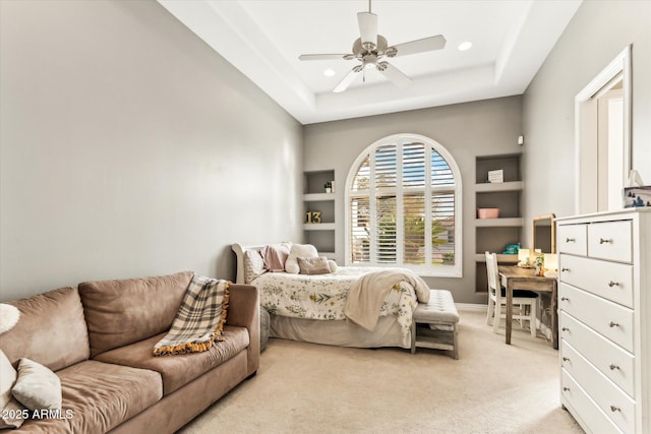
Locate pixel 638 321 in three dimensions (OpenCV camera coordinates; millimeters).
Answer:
(1317, 441, 1361)

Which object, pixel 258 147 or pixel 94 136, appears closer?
pixel 94 136

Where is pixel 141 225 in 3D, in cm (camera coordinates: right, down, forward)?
(-150, 7, 263)

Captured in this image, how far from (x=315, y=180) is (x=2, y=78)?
15.2ft

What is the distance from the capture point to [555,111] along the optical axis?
3.48 metres

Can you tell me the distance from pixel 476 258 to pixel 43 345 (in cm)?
493

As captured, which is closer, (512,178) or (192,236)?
(192,236)

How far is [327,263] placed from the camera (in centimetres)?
421

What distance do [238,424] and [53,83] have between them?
7.92 feet

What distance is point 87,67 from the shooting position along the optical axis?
2236mm

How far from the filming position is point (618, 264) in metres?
1.50

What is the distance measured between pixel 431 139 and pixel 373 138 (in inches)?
37.1

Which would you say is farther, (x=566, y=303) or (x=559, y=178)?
(x=559, y=178)

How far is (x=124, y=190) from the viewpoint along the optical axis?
98.1 inches

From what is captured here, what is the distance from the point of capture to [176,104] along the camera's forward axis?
299 centimetres

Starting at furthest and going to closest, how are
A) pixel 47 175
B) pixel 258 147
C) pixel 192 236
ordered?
pixel 258 147 > pixel 192 236 > pixel 47 175

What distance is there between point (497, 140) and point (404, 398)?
4063mm

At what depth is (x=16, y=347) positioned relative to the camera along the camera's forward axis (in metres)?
1.52

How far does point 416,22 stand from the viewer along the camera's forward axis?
345 cm

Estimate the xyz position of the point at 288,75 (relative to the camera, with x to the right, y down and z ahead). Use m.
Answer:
(-0.49, -1.88, 4.29)

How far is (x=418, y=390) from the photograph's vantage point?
2.37m

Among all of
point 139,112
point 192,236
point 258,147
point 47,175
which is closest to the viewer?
point 47,175

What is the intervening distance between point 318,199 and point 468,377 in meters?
3.81
